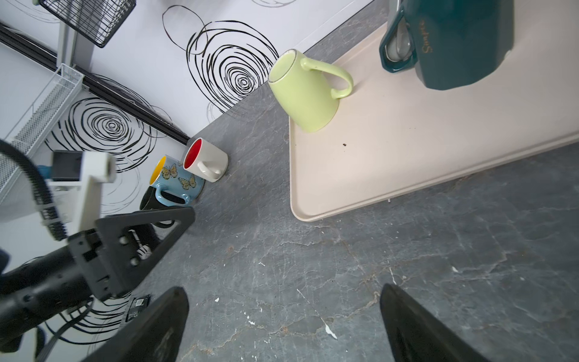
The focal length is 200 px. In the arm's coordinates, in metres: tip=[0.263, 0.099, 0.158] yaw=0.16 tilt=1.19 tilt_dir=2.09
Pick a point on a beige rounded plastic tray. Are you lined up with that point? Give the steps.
Beige rounded plastic tray: at (407, 136)
Where the gripper would land if it went straight down: (389, 311)
Error right in the image ≈ 0.066 m
Error up in the image ≈ 0.166 m
Image right, in the arm's axes = (cos(yaw), sin(yaw)) = (cos(0.16), sin(0.16)) = (0.987, 0.159)
Image up, in the arm's axes = (-sin(yaw), cos(yaw)) = (-0.159, 0.987)
Move = error right * image right + error up * image up = 0.066 * (0.987, 0.159) + 0.166 * (-0.159, 0.987) = (0.039, 0.174) m
Target = tip + move = (0.263, 0.099) + (0.039, 0.174) = (0.302, 0.273) m
Distance to move = sqrt(0.039^2 + 0.174^2) = 0.178 m
Lined up (within 0.02 m)? 0.178 >= 0.02, so no
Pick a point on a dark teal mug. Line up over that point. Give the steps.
Dark teal mug: at (461, 32)
Where the gripper would land if it went straight down: (389, 311)
Error right in the image ≈ 0.137 m
Error up in the image ≈ 0.199 m
Image right, in the arm's axes = (cos(yaw), sin(yaw)) = (cos(0.16), sin(0.16)) = (0.987, 0.159)
Image up, in the arm's axes = (-sin(yaw), cos(yaw)) = (-0.159, 0.987)
Move = error right * image right + error up * image up = 0.137 * (0.987, 0.159) + 0.199 * (-0.159, 0.987) = (0.104, 0.218) m
Target = tip + move = (0.263, 0.099) + (0.104, 0.218) = (0.367, 0.317) m
Distance to move = sqrt(0.104^2 + 0.218^2) = 0.242 m
Lined up before moving (within 0.02 m)? 0.242 >= 0.02, so no
